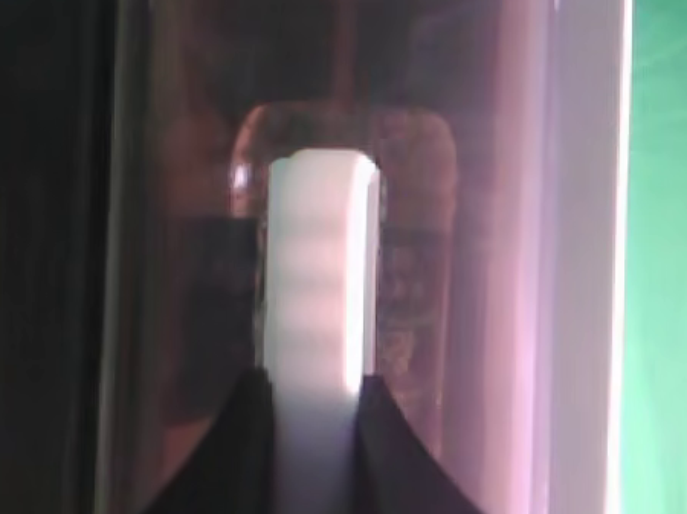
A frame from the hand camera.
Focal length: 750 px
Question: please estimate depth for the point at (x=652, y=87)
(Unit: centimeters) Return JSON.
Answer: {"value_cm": 35.4}

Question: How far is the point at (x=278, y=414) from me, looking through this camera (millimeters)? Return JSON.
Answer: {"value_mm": 103}

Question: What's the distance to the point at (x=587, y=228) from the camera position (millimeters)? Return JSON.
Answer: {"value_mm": 148}

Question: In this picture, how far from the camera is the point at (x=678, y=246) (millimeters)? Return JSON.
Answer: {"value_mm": 354}

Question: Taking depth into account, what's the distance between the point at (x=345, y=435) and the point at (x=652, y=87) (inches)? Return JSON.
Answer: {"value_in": 12.1}

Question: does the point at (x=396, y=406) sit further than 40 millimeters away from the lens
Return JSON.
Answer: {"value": true}

